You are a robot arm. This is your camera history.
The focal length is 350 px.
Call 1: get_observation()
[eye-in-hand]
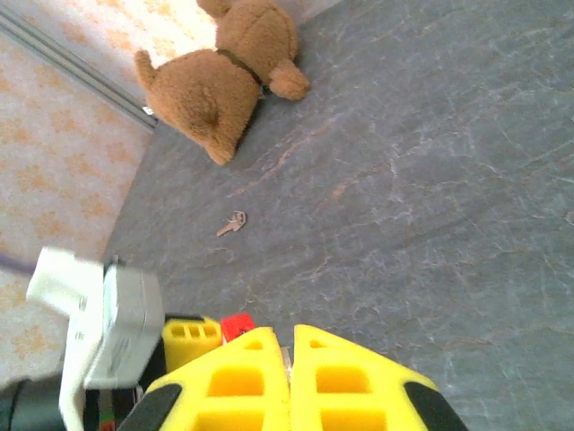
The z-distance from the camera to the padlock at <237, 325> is 25.5cm.
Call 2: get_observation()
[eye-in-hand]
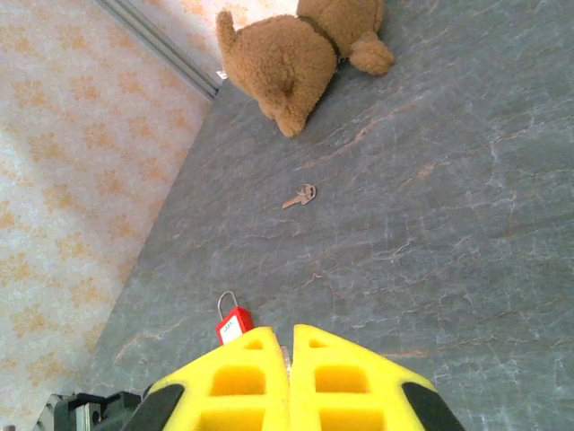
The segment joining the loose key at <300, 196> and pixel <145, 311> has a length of 32.4cm.
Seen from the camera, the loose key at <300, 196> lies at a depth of 44.3cm.
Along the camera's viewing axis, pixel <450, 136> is 34.2cm out.
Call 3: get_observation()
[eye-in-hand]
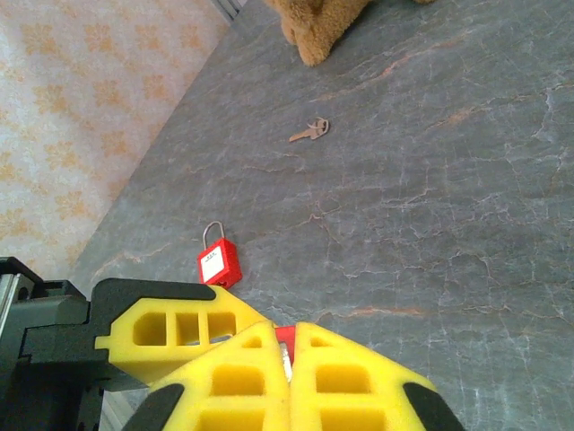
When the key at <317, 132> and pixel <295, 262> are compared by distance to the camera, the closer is pixel <295, 262>.
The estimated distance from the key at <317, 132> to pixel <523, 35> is 20.0cm.
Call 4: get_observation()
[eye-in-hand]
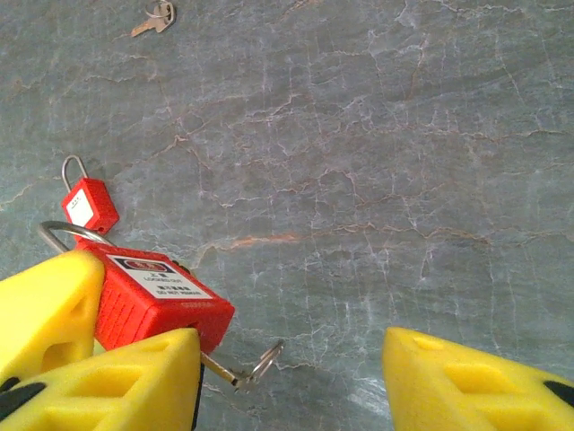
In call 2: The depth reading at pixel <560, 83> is 29.6cm.
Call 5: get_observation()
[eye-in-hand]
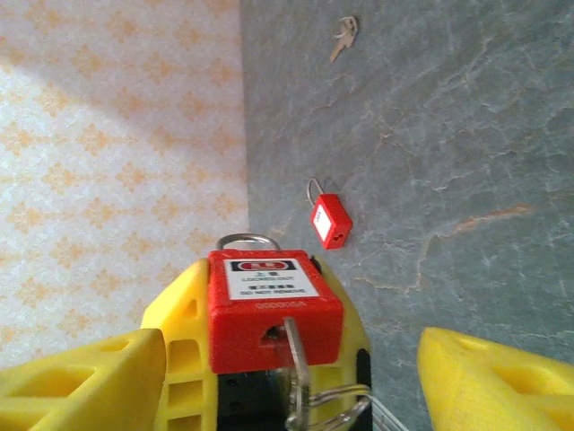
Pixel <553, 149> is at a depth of 16.9cm.
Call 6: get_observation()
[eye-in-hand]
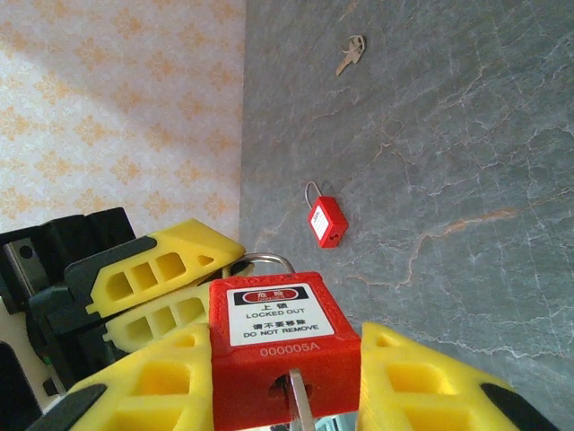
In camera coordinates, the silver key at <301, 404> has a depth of 7.4cm.
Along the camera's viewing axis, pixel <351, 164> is 36.8cm out.
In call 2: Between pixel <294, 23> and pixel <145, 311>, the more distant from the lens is pixel <145, 311>.
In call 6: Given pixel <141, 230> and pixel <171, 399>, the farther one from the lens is pixel <141, 230>.
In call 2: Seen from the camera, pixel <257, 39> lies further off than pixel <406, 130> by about 6.2cm.
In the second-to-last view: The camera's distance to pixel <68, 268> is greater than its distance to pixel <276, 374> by 52.1cm.
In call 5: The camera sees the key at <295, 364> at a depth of 9.3cm.
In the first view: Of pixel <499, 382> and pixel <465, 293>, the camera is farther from pixel <465, 293>.
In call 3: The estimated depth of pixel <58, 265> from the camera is 64.4cm.
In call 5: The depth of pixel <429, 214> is 24.9cm.
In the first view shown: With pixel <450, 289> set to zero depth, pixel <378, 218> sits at 6.5cm.
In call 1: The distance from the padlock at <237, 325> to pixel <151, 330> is 9.8cm.
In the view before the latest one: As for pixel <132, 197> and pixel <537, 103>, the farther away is pixel <132, 197>.
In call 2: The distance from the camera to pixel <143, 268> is 63.4cm.
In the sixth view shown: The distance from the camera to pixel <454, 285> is 25.1cm.
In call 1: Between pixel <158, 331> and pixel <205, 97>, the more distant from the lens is pixel <205, 97>.
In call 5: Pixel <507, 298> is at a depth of 19.7cm.
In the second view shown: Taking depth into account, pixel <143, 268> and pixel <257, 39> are 43.8cm apart.
